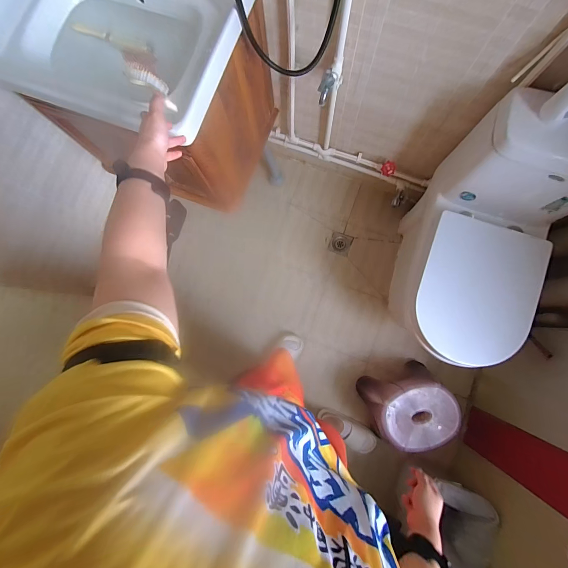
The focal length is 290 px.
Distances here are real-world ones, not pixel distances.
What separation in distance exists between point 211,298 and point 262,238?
38.1 cm

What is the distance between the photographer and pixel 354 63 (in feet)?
2.610

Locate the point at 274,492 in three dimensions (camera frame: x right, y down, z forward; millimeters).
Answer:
(-8, 172, 241)

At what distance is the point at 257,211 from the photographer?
1.340 meters

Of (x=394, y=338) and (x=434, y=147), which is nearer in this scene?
(x=434, y=147)

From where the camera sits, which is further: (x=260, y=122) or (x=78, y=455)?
(x=260, y=122)

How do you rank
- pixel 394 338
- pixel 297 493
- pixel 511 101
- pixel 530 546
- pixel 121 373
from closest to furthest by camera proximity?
pixel 121 373, pixel 297 493, pixel 511 101, pixel 530 546, pixel 394 338

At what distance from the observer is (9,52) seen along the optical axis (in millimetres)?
681

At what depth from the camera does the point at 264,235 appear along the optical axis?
1332 millimetres

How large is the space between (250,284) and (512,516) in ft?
3.925

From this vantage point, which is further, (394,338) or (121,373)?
(394,338)

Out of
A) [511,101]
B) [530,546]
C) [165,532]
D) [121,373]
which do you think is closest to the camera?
[165,532]

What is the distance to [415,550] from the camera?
46.7cm

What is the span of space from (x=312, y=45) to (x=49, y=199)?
3.213 feet

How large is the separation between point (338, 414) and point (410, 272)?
67.0 cm

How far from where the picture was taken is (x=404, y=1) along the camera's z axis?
61.6 cm

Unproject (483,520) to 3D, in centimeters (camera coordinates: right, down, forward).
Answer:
(61.5, 72.9, 90.0)

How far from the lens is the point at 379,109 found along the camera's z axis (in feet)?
3.021

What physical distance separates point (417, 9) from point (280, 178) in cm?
78.4

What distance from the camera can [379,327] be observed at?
1283 mm

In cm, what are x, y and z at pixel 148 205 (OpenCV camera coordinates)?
(-16.9, -9.8, 35.7)

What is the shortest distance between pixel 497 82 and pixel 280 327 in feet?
3.552

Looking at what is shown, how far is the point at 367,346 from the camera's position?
4.182 ft
